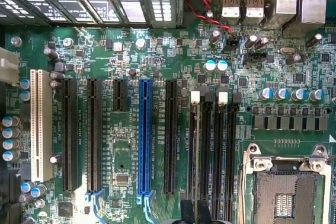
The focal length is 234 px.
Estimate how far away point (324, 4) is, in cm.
15.7
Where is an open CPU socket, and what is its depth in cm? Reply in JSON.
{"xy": [283, 195], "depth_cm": 19.2}
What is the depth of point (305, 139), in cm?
19.0
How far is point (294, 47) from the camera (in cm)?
18.7
